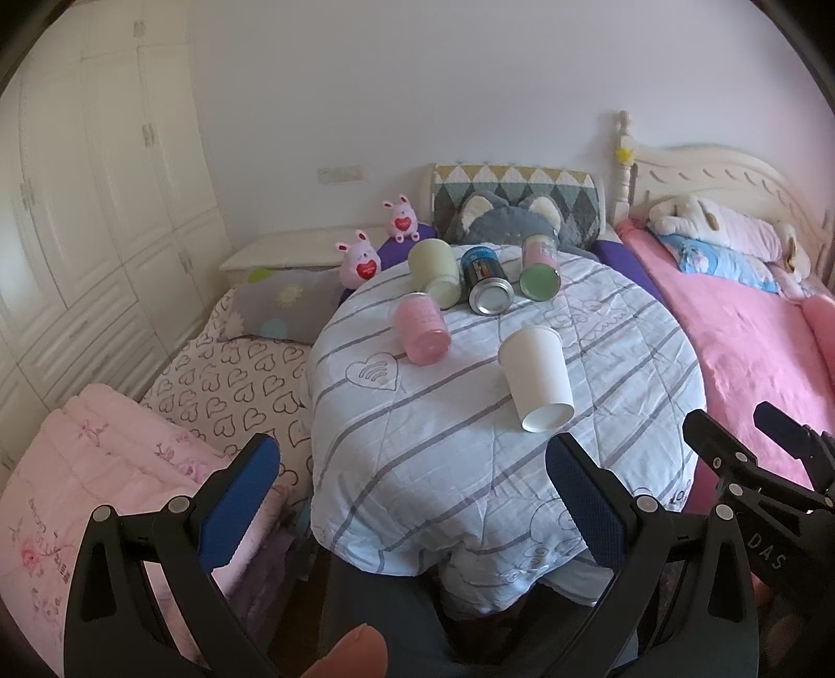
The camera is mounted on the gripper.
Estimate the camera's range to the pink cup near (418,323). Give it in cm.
37.0 cm.
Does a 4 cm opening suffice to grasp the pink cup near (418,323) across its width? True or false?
False.
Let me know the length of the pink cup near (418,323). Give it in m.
0.090 m.
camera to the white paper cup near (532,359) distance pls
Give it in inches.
11.6 in.
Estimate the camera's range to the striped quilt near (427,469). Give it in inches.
11.0 in.
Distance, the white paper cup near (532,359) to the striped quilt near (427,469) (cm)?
14.4 cm.
